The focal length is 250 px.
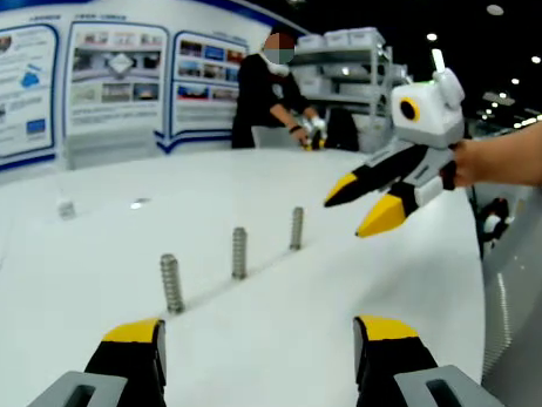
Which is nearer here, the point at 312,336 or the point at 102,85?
the point at 312,336

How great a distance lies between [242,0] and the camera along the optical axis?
86.52 inches

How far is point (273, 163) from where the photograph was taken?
98.8cm

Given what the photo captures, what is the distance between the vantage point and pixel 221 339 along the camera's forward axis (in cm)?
17.7

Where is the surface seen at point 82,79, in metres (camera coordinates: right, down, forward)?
(-1.479, -1.003, 1.376)

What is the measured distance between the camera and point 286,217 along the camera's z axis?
0.443 metres

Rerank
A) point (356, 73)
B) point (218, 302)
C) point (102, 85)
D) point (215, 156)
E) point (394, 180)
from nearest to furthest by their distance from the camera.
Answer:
point (218, 302) < point (394, 180) < point (215, 156) < point (102, 85) < point (356, 73)

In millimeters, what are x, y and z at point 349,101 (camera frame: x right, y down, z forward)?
(913, -1173, 2614)

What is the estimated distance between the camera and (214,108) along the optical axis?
2437 millimetres

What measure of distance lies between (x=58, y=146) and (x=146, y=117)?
0.837 m

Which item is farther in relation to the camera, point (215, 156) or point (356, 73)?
point (356, 73)

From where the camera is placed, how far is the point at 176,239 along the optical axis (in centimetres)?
33.3

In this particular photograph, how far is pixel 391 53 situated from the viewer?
223.1cm

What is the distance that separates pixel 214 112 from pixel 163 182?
2063 millimetres

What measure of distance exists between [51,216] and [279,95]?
4.728 feet

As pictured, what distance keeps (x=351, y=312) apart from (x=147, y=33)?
245.2 cm

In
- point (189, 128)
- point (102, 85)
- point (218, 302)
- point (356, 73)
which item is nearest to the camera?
point (218, 302)

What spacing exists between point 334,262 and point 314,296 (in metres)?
0.078

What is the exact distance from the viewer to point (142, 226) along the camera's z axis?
0.357 meters

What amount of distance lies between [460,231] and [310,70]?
307.4cm

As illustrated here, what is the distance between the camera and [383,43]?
2.139 m

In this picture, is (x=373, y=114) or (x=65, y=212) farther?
(x=373, y=114)

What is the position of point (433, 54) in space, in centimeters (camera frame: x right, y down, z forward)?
(298.9, -267.0, 319.3)
